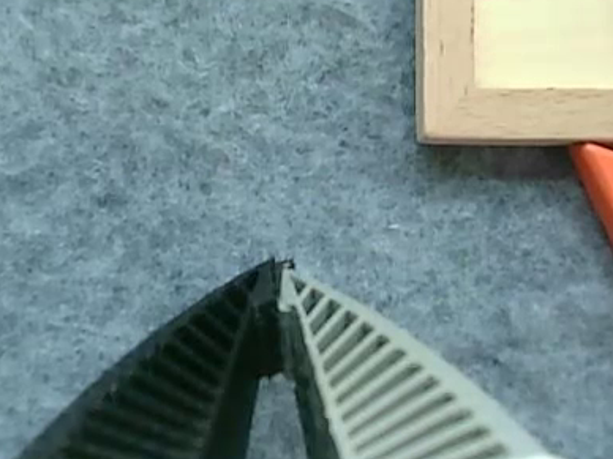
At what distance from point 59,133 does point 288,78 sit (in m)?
0.04

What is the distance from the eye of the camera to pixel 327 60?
136mm

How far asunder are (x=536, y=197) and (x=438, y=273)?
2.4 centimetres

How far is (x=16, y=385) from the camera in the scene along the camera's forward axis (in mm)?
137

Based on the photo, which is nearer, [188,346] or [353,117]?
[188,346]

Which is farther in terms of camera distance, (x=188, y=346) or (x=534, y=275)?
(x=534, y=275)

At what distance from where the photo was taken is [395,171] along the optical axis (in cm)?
13.6

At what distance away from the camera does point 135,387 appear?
0.324ft

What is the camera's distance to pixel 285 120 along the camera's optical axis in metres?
0.14

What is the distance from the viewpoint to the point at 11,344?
0.448 feet

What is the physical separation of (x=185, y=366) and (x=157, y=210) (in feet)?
0.14

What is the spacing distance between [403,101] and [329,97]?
14mm

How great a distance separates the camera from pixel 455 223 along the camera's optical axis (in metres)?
0.14

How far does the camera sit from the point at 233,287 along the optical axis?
0.12m

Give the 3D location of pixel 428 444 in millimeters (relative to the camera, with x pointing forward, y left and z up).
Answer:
(86, -14, -25)

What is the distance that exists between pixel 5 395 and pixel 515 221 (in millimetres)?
101

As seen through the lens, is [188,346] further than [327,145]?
No

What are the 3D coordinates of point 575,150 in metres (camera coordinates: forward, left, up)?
(0.129, -0.049, 0.014)

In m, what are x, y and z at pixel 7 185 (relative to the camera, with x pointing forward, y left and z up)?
(0.136, 0.057, 0.008)

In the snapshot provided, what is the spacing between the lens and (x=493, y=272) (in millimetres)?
135
